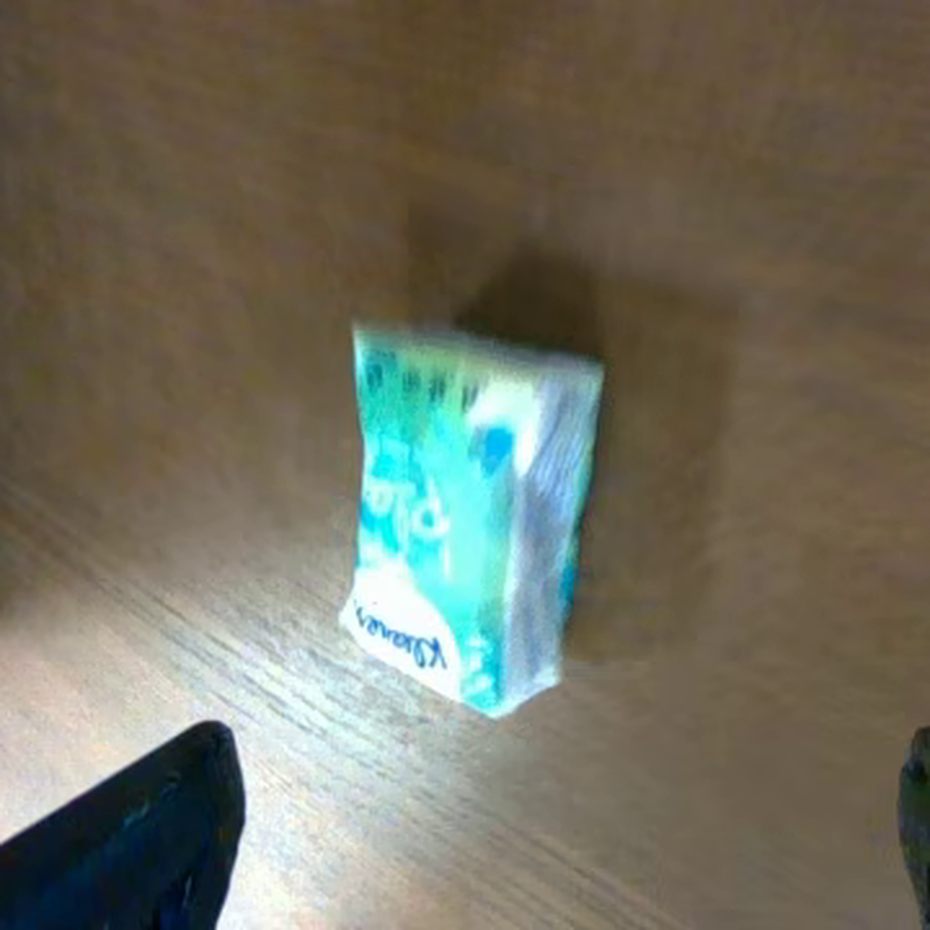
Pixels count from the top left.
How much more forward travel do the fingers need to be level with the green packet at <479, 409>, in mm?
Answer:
74mm
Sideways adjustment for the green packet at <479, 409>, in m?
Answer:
left 0.016m
